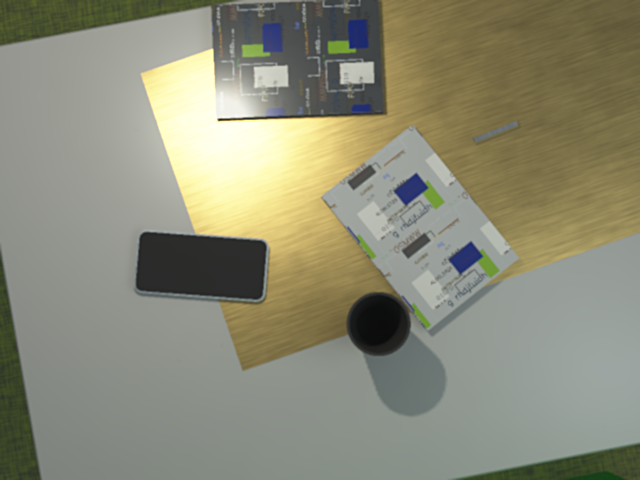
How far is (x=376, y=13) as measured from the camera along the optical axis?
1.547m

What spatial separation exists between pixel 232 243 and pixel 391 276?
179 millimetres

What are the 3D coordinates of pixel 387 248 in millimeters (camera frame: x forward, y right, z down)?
(1529, 74, 9)

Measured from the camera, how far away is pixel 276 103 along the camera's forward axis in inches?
60.60

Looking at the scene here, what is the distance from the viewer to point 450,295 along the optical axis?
1.525 metres

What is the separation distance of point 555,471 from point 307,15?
120.7cm

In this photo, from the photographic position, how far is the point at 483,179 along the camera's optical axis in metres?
1.548

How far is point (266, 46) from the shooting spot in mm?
1544

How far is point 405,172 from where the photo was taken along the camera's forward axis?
153.5cm

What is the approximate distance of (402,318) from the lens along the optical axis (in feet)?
4.808

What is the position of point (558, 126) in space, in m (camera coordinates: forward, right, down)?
(1.552, 0.267, -0.127)

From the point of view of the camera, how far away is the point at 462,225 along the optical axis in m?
1.531

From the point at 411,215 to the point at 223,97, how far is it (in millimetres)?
246

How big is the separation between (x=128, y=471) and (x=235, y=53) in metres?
0.476
